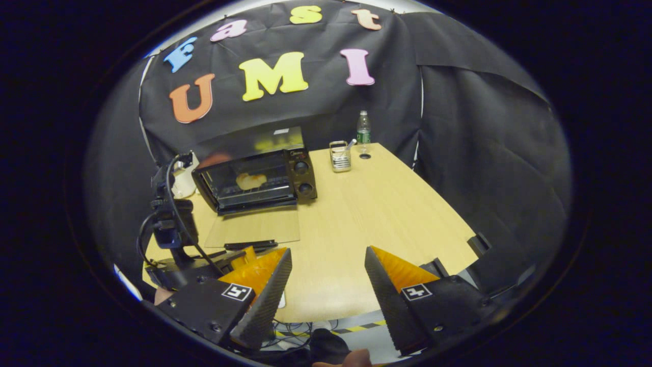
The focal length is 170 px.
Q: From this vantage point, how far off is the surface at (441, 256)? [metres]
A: Measured from the camera, the surface at (441, 256) is 0.283 metres away.
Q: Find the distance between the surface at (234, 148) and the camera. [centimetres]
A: The depth of the surface at (234, 148) is 46.9 centimetres.
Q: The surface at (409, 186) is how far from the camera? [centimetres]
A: The surface at (409, 186) sits 52.0 centimetres from the camera.
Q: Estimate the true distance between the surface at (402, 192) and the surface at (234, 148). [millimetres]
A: The direct distance between the surface at (402, 192) and the surface at (234, 148) works out to 589 millimetres.
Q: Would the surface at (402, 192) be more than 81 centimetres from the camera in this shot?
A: no
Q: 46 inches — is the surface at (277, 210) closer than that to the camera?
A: yes
